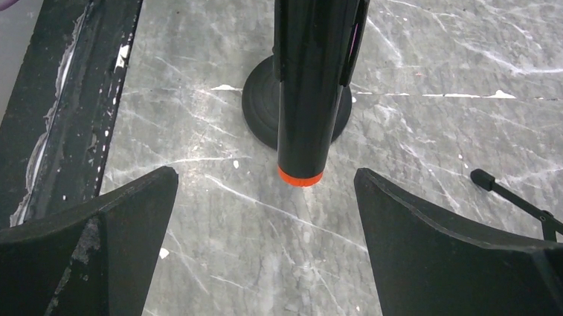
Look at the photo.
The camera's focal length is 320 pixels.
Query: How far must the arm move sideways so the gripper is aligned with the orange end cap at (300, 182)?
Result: 2.3 cm right
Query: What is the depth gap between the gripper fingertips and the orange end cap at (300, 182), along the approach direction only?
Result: 3.2 cm
